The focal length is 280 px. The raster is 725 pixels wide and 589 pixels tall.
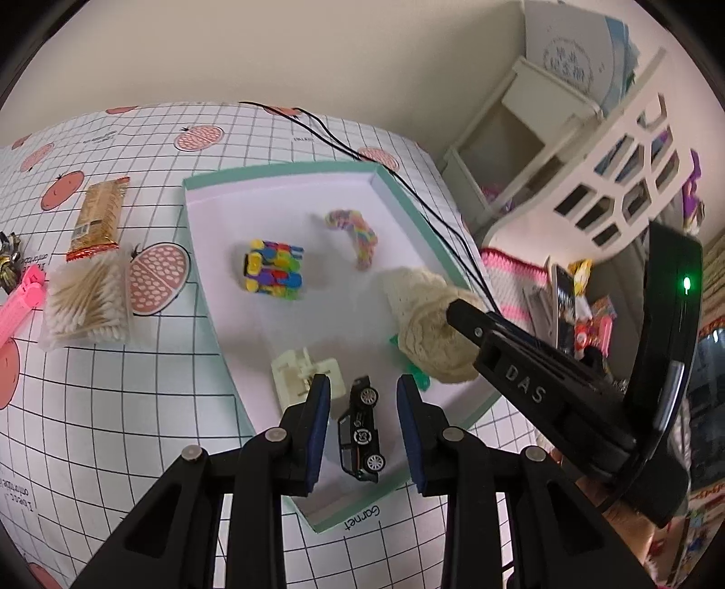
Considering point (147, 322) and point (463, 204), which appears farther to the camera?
point (463, 204)

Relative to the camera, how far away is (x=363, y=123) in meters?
0.447

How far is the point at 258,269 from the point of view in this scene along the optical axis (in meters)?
0.180

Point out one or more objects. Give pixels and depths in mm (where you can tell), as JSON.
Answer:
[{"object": "snack bar", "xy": [98, 218]}, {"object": "cream hair clip", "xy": [302, 374], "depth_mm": 157}, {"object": "cotton-swab pack", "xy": [86, 301]}, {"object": "multicoloured block toy", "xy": [272, 270], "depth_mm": 184}, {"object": "gridded table", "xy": [113, 408]}, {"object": "pink clip", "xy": [21, 304]}]

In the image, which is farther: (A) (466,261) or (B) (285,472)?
(A) (466,261)

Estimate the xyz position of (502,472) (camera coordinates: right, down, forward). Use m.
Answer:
(0.041, 0.047, 0.064)

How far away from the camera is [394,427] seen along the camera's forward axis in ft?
0.666

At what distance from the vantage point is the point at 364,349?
0.223 meters

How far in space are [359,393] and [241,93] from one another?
0.495m

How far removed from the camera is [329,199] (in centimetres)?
28.2

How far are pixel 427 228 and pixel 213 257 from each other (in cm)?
21.4

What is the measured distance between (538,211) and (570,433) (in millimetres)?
328

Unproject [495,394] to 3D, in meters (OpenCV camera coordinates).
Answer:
(0.131, 0.081, 0.241)

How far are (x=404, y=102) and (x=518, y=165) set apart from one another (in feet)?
1.141

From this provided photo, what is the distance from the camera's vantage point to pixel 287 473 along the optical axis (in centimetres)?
6.5

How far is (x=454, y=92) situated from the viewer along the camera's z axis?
0.391 meters

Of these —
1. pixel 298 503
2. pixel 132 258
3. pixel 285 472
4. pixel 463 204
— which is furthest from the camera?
pixel 463 204

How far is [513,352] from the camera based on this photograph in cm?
10.5
